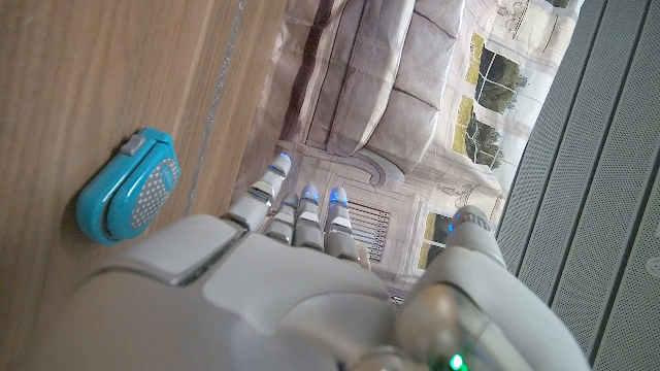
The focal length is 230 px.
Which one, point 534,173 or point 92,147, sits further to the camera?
point 534,173

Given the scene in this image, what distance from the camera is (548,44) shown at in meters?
0.71

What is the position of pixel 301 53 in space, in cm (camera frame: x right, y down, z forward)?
(-8.0, -32.4, 57.4)

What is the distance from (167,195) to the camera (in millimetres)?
210

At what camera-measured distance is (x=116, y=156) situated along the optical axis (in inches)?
6.92

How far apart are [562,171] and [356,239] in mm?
1378

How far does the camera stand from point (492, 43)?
0.70 metres

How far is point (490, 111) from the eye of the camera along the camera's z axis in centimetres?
72.7

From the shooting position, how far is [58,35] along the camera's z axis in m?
0.12

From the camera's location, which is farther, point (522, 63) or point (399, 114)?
point (522, 63)

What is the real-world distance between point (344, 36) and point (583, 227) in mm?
1414

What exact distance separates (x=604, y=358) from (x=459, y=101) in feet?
3.83

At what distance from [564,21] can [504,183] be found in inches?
19.06

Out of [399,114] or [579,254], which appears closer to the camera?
[399,114]

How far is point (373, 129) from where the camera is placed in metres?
0.58

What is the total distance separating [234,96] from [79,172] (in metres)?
0.28

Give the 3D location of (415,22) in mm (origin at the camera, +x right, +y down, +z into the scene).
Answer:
(203, -397, 578)

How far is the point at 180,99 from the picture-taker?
0.809 ft

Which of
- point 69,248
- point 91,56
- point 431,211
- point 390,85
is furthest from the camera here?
point 431,211

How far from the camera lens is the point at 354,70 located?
0.56m

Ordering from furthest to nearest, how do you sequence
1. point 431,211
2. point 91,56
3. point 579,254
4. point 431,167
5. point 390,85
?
point 579,254
point 431,211
point 431,167
point 390,85
point 91,56

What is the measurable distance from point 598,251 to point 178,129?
63.52 inches

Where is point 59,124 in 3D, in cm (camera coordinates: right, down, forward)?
(-15.9, -3.7, 13.4)
